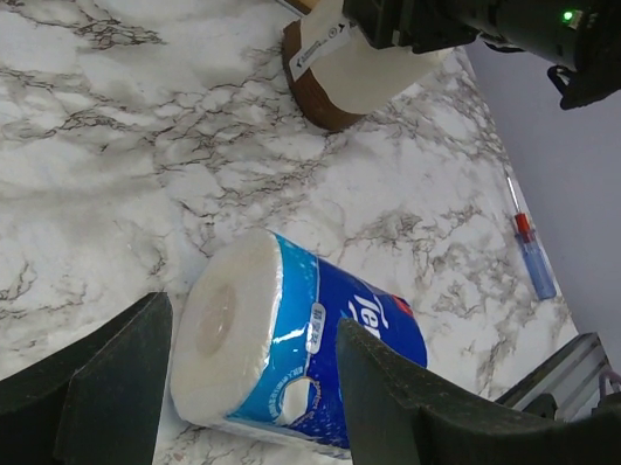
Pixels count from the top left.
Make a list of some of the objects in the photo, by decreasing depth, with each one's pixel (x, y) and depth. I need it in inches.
blue screwdriver: [533, 257]; 24.3 in
blue and white package: [254, 354]; 8.0 in

